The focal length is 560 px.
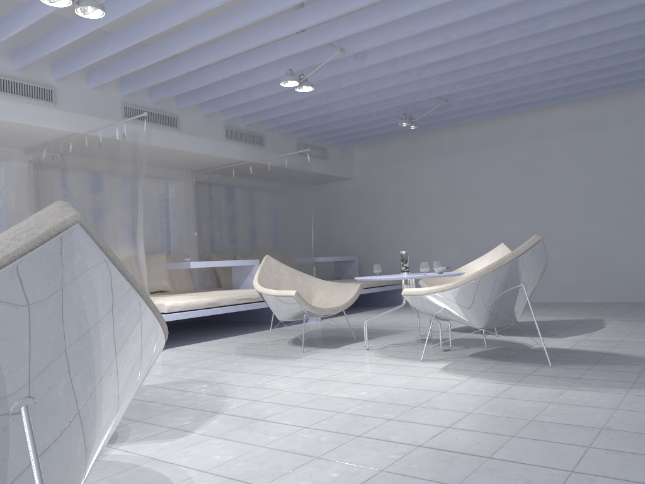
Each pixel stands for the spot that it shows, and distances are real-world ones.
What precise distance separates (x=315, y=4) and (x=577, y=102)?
440cm

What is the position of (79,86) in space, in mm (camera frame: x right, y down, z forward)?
(-2297, -1465, 5271)

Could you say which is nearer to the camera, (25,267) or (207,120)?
(25,267)

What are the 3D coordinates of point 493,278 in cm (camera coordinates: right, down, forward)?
(98, 21, 320)

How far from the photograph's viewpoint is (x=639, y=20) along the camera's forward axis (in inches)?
175

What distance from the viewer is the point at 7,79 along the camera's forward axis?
4.72 m

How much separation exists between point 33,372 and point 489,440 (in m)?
1.62

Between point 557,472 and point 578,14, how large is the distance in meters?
3.92

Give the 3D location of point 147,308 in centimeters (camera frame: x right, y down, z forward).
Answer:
(-30, 12, 97)

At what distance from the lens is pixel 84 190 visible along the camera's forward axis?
202 inches

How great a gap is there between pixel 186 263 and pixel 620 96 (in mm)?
5526

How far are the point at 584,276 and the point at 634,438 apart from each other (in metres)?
5.60

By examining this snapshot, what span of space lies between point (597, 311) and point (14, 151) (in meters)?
6.27

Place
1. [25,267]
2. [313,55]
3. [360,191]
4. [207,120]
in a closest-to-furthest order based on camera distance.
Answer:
[25,267]
[313,55]
[207,120]
[360,191]

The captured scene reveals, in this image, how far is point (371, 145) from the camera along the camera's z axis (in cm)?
891

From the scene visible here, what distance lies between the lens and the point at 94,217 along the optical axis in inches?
201

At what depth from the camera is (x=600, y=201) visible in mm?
6937

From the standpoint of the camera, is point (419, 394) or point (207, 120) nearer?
point (419, 394)

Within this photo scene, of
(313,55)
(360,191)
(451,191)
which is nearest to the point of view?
(313,55)

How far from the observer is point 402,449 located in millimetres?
1927

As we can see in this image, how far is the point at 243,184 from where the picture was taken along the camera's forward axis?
7026 millimetres

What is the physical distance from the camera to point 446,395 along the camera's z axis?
2.64 metres

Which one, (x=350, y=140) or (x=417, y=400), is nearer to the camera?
(x=417, y=400)
